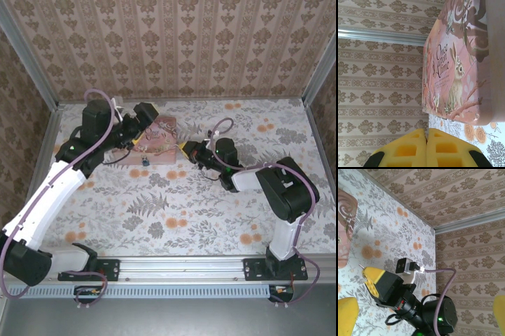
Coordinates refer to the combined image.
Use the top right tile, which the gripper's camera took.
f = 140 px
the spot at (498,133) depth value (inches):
8
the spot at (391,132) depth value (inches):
27
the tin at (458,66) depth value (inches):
6
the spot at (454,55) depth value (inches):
7
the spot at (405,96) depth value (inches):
28
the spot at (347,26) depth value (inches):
26
